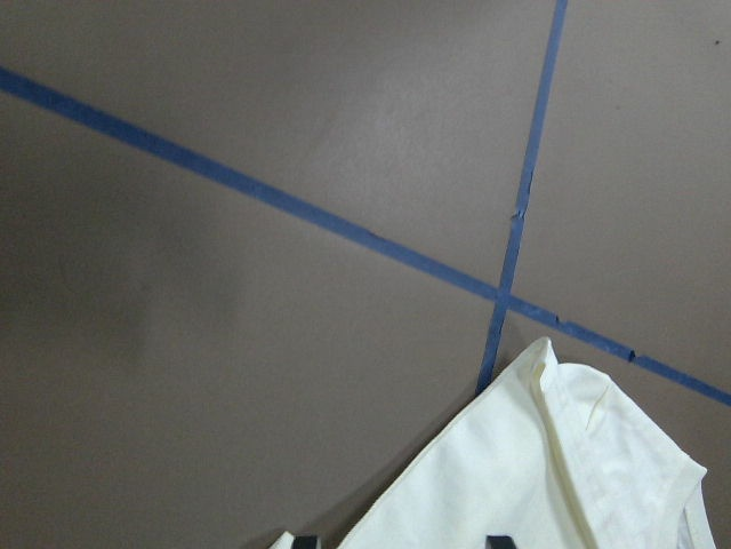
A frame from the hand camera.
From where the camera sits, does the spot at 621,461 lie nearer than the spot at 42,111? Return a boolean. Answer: false
